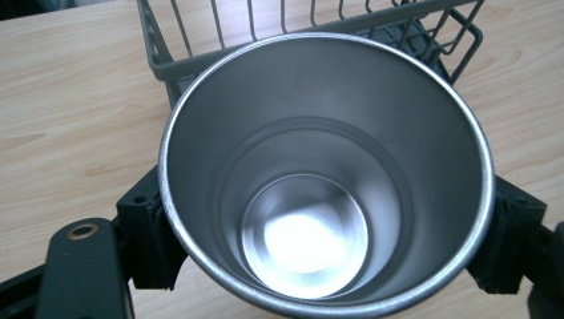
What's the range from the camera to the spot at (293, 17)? About 0.331 m.
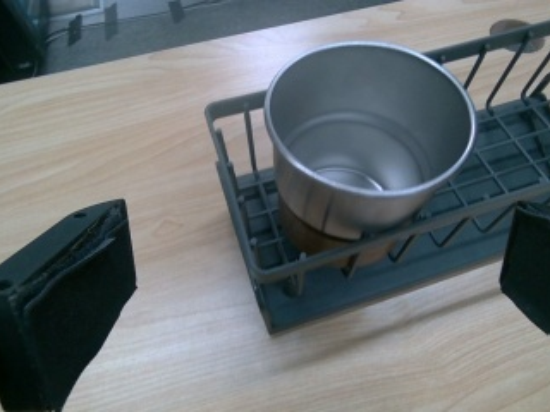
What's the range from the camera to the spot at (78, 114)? About 0.321 m.
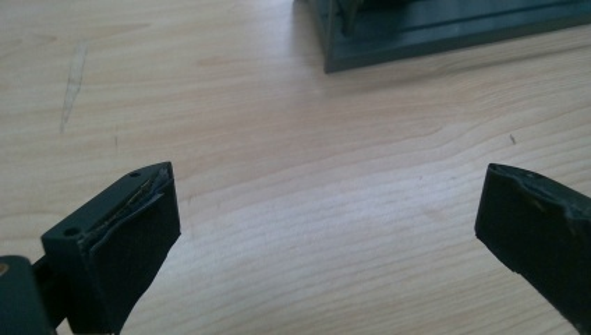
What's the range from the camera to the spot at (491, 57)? About 0.226 m.
